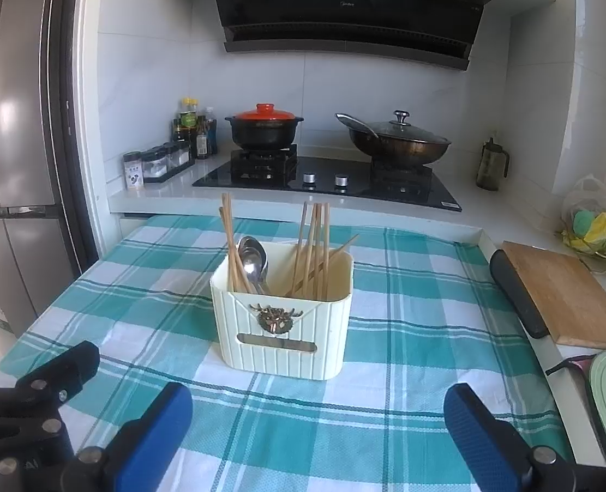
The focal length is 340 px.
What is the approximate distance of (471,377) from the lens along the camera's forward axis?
0.391 m

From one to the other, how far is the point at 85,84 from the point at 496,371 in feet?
3.580

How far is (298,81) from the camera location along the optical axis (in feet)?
3.928

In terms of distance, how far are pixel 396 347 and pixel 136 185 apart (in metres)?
0.855

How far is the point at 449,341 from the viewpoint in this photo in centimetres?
45.9

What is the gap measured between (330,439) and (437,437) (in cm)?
12.6

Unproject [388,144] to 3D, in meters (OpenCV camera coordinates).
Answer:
(0.230, -0.284, 0.872)

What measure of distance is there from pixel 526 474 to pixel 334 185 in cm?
92.0

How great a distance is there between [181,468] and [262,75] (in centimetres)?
129.7

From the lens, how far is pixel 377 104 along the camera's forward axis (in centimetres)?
118.8

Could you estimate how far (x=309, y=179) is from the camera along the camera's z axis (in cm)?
90.8

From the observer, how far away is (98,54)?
27.15 inches

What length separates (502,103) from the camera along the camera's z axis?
1067 mm

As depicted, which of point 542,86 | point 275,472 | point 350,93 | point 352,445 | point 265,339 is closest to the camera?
point 275,472

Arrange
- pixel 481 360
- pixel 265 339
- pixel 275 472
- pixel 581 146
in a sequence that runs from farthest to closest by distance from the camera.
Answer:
pixel 581 146
pixel 481 360
pixel 265 339
pixel 275 472

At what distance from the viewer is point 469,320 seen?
50.7cm

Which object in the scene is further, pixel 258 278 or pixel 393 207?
pixel 393 207

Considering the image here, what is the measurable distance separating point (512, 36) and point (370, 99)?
656 mm

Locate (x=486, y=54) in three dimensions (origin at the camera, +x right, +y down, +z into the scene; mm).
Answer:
(689, -774, 1006)

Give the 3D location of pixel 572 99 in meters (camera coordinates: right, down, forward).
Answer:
(0.699, -0.422, 0.612)

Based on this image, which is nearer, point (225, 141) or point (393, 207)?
point (393, 207)

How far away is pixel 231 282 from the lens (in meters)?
0.424

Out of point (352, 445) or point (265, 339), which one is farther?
point (265, 339)
